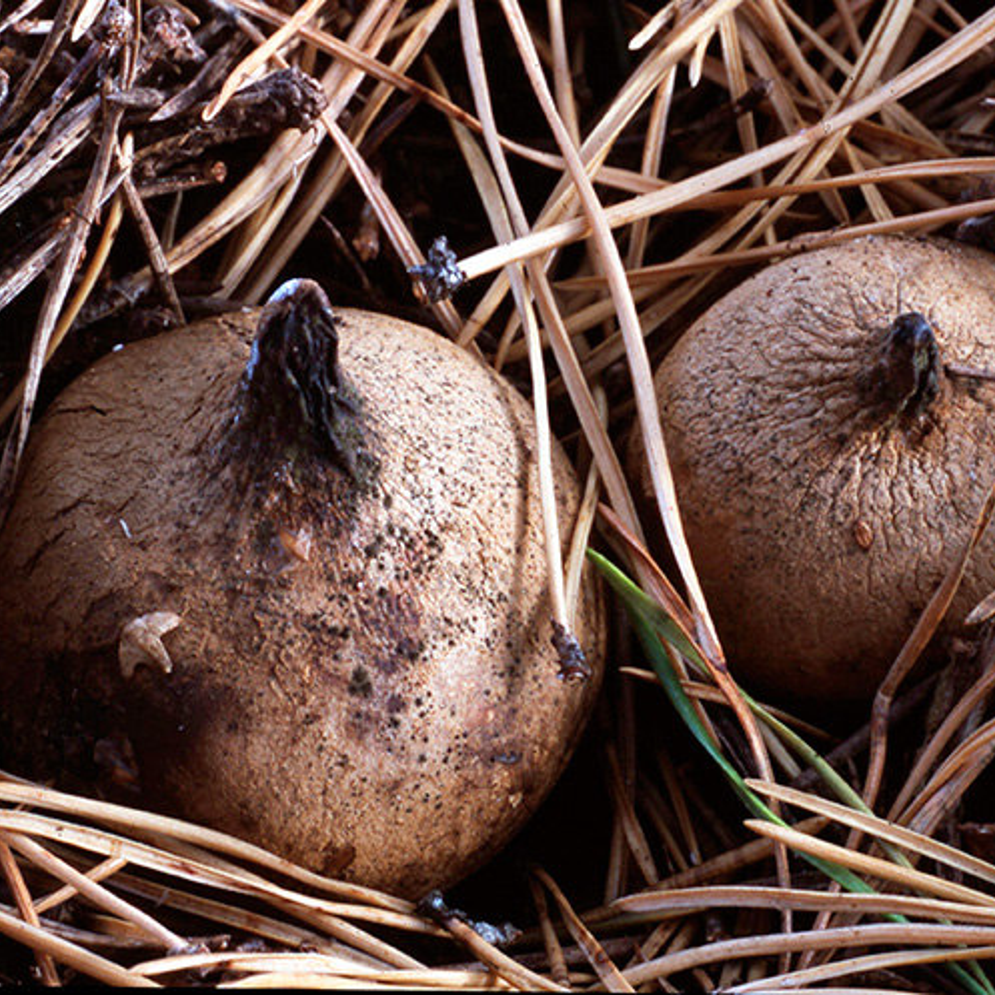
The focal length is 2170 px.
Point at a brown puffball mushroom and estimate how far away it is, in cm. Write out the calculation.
Location: (295, 593)
Edges: (31, 443), (571, 749)
Size in pixels = √((571 − 31)² + (749 − 443)²) = 621 px
True size ≈ 4.5 cm
Depth = focal length × true size ÷ size in pixels = 2170 × 4.5 ÷ 621 = 15.7 cm
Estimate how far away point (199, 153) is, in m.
0.174
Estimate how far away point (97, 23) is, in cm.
16.3
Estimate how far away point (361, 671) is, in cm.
15.5
